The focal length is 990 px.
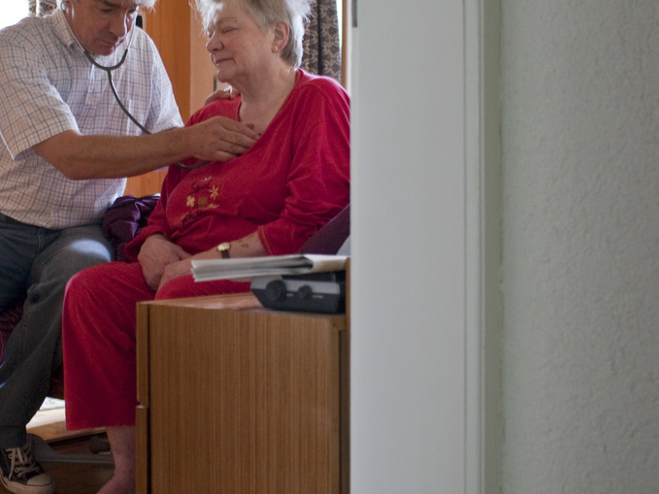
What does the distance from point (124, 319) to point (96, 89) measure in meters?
0.75

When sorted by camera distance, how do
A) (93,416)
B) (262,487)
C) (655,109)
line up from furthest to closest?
(93,416) → (262,487) → (655,109)

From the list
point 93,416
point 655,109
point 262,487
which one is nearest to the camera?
point 655,109

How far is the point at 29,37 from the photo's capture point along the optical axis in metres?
2.36

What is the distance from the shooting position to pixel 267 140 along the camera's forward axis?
210cm

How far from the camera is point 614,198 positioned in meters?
1.08

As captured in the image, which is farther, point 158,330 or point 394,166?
point 158,330

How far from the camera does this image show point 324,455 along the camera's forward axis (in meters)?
1.41

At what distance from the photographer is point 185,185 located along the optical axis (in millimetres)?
2236

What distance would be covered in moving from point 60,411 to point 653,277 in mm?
2748

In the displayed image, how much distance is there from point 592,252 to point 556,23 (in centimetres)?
26

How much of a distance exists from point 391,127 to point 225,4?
1.15 m

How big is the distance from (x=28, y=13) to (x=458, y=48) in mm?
3488

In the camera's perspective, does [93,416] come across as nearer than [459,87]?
No

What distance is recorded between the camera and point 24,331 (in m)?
2.30

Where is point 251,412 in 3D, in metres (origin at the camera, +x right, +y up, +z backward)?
(-0.12, -0.25, -1.49)

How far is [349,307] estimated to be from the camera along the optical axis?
1.29 m

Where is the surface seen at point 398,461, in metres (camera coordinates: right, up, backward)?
(0.08, -0.25, -1.18)

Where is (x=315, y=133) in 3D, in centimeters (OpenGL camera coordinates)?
(-3, 23, -201)

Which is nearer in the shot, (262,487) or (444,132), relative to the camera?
(444,132)

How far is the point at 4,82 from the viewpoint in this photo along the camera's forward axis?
2.27 metres

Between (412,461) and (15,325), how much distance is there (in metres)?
1.60

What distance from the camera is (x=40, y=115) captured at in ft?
7.36
